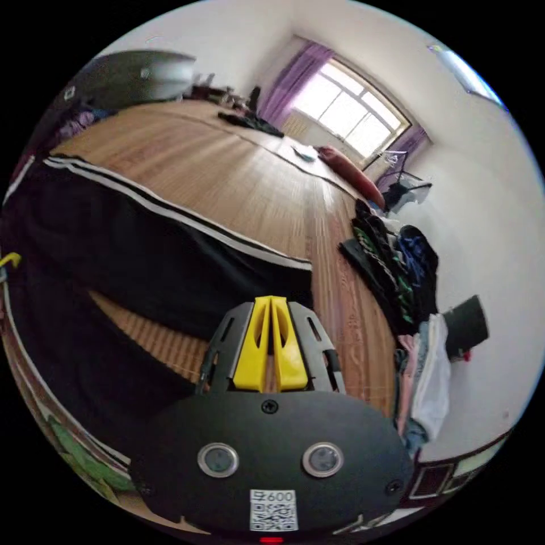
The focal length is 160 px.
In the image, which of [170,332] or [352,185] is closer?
[170,332]

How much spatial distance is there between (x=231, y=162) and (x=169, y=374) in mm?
611

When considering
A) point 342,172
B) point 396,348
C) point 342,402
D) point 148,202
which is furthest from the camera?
point 342,172

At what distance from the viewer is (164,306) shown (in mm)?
195

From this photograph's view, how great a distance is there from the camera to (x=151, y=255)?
0.694 ft

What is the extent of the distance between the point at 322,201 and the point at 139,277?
0.659 metres

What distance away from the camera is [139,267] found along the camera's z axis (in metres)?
0.197

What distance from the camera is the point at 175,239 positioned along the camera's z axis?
0.776ft

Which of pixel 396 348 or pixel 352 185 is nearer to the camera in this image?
pixel 396 348

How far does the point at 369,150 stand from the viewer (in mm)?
2888

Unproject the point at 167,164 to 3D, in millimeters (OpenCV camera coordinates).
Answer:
(-284, -317, 325)

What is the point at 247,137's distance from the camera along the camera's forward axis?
68.8 centimetres

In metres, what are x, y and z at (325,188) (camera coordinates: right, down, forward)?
(0.284, -0.455, 0.707)

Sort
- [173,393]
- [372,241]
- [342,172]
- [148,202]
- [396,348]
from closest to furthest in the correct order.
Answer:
[173,393] < [148,202] < [396,348] < [372,241] < [342,172]

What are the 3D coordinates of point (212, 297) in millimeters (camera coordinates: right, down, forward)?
(-85, 27, 229)

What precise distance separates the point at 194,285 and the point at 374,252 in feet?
1.930

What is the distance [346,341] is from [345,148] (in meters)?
4.840

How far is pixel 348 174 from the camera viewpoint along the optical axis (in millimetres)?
1083

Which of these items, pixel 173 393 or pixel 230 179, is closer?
pixel 173 393

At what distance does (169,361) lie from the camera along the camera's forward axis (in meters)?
0.167

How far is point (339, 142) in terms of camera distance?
118.40 inches

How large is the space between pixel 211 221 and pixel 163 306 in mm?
192

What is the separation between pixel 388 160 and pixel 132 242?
4228 millimetres
